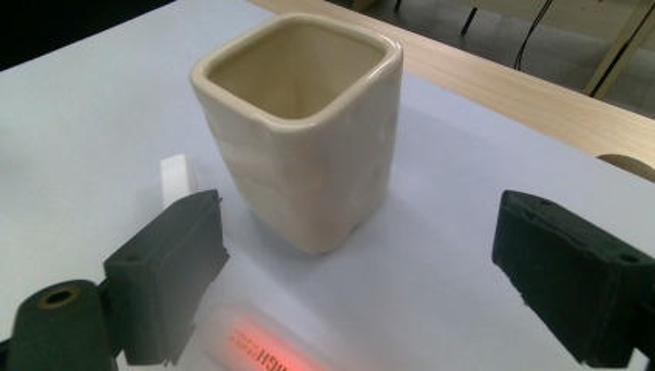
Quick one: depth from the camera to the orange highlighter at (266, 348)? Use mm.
165
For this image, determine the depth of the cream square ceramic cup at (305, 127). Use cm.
12.5
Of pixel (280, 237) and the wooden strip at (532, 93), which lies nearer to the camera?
pixel (280, 237)
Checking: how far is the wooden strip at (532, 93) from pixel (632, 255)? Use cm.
31.8
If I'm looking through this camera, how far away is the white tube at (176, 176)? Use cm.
23.2
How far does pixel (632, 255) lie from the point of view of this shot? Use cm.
6.3
